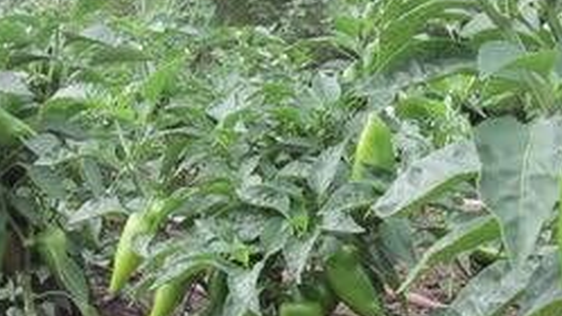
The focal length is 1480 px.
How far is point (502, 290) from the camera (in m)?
1.359
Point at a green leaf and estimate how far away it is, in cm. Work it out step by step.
Pixel: (522, 174)
Edges: (517, 265), (524, 125)
Span in the image = sqrt((524 - 517)**2 + (265 - 125)**2) = 140 px
Real span ~ 10.9 cm
Depth = focal length * real span / span in the image = 1480 * 10.9 / 140 = 115.2 cm
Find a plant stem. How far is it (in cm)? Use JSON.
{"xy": [30, 301], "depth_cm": 237.2}
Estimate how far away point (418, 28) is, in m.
1.324
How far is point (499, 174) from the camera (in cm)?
115.0
